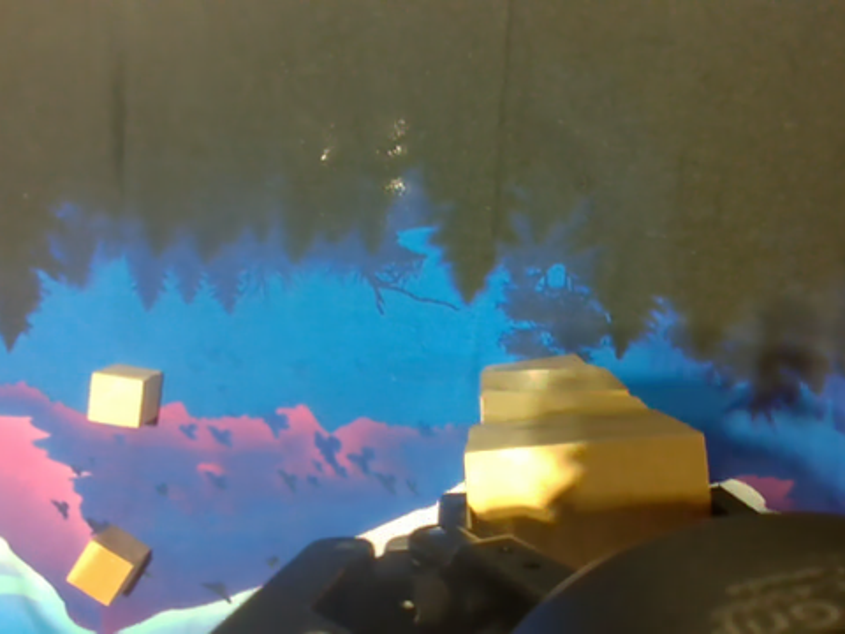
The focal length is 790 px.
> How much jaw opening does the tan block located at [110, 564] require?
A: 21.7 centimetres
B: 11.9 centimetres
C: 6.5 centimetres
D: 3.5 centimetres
D: 3.5 centimetres
